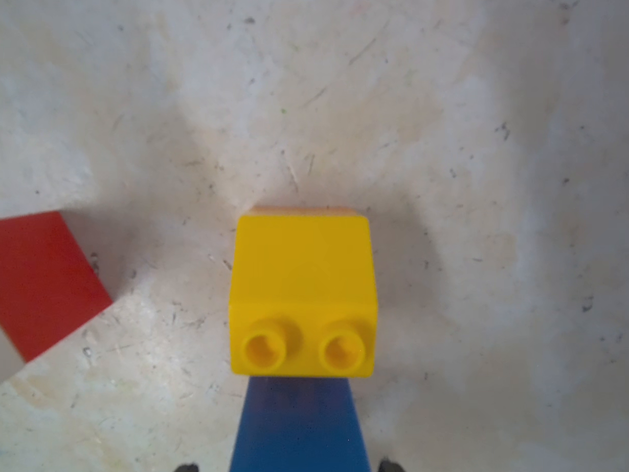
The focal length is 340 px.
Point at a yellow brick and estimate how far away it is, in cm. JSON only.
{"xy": [302, 290], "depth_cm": 7.4}
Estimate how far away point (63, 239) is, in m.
0.104
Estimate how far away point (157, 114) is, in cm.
9.8
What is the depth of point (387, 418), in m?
0.124
